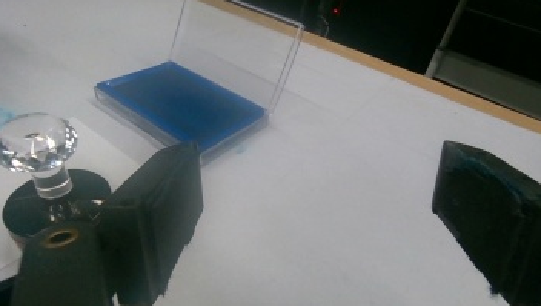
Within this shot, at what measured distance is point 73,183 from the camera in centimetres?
19.9

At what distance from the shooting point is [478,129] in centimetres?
36.7

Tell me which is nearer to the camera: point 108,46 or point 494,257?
point 494,257

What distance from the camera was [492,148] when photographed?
34.3 cm

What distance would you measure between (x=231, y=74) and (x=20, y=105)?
0.18 metres

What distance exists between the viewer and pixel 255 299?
0.18 meters

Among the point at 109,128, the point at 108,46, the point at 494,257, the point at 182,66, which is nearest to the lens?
the point at 494,257

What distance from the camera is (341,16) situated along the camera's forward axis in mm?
2045

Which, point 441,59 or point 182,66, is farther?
point 441,59

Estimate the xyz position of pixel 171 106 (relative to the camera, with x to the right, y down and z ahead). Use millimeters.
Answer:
(-86, -41, 299)

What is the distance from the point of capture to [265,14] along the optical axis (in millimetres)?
306

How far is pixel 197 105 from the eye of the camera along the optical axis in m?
0.30

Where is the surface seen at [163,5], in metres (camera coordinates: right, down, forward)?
(-0.173, -0.241, 0.554)

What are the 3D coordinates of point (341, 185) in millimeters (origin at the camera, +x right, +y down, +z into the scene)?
(58, 26, 266)

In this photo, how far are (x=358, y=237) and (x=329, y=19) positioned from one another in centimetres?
202.0

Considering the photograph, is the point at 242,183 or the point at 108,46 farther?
the point at 108,46

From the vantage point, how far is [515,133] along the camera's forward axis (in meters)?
0.38

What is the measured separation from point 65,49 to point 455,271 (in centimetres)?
44.0

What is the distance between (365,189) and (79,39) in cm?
37.9

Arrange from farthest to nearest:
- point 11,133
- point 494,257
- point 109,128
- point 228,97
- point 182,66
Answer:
1. point 182,66
2. point 228,97
3. point 109,128
4. point 11,133
5. point 494,257

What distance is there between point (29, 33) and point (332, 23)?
1897mm

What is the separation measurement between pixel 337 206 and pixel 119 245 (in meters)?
0.20

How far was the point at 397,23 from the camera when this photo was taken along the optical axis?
1.74m
